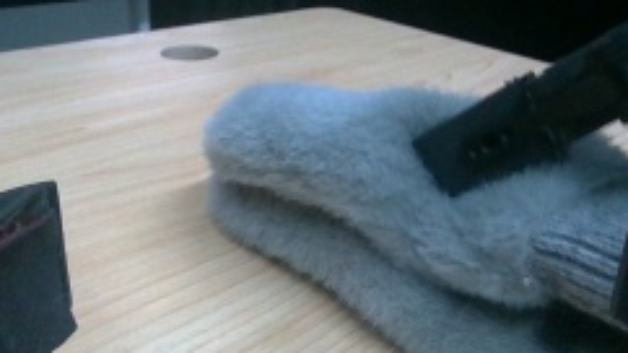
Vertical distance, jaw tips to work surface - 7.6 cm
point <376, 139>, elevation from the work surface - 6.1 cm
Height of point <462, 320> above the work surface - 1.8 cm
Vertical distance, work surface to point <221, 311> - 0.0 cm
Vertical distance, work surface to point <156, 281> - 0.0 cm
